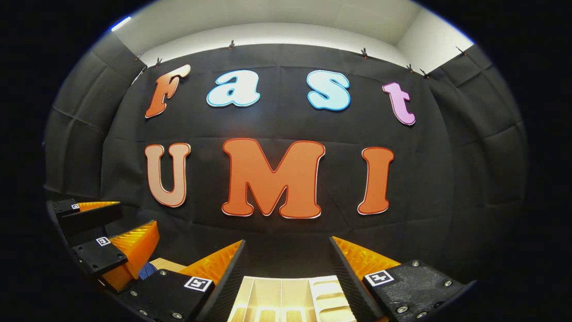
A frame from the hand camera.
(1) Of the two, the point at (334, 281) and the point at (239, 154), which is closest to the camera? Return JSON.
Solution: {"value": "point at (334, 281)"}
(2) depth of the point at (194, 178)
Measure in inches. Return JSON.
Solution: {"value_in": 21.6}
(3) How far away from the viewer does the point at (201, 212) sit? Measure in inches. Return JSON.
Solution: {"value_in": 21.2}
